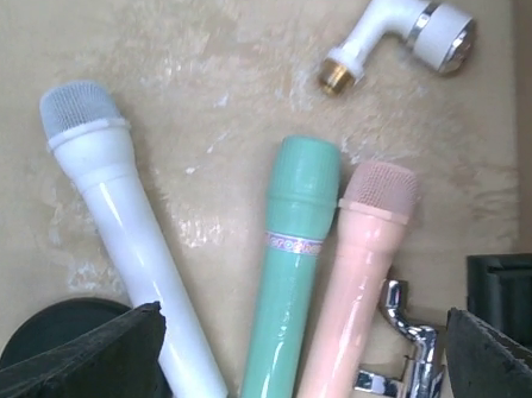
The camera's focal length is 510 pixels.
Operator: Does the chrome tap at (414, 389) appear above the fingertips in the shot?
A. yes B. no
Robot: B.
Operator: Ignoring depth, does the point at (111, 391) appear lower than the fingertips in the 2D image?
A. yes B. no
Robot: A.
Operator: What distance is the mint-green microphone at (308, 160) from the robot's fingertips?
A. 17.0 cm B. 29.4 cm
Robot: A.
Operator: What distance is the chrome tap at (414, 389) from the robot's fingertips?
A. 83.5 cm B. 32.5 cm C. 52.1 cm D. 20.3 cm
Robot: D.
